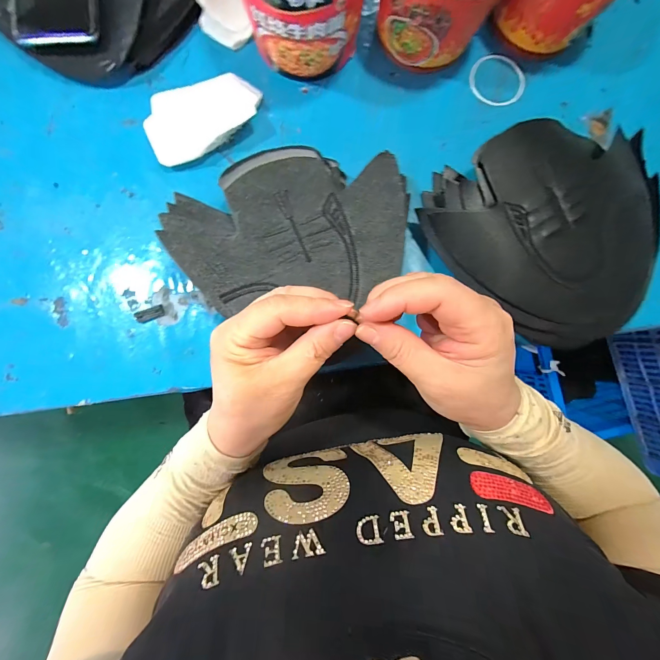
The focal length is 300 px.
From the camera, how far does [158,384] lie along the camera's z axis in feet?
0.95

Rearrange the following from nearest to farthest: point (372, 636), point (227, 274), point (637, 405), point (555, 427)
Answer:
point (372, 636) < point (555, 427) < point (227, 274) < point (637, 405)

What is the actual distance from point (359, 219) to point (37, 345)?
1.063 feet

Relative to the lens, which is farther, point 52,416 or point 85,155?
point 52,416

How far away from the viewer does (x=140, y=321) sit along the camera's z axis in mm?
285

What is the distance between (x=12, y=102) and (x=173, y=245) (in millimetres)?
237

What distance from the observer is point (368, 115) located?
0.31 metres

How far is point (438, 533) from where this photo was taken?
6.43 inches

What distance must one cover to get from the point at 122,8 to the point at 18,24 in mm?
91

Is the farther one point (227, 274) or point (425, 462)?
point (227, 274)

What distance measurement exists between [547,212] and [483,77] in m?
0.17

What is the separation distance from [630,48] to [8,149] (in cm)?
64.6

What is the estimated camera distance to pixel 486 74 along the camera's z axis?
30.9cm

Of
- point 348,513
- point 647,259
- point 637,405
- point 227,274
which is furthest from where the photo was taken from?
point 637,405

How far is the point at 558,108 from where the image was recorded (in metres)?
0.31

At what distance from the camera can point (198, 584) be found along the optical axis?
16.3 cm

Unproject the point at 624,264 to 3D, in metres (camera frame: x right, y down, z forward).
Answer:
(0.274, -0.061, 0.277)

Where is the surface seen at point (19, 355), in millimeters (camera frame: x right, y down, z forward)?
(-294, 24, 282)

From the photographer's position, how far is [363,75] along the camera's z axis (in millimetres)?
306

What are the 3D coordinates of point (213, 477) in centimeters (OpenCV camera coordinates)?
(-8.1, 10.3, 20.8)

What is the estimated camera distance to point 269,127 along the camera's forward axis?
29.8cm

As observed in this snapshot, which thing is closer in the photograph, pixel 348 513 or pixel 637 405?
pixel 348 513

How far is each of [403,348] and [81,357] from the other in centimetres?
30.8
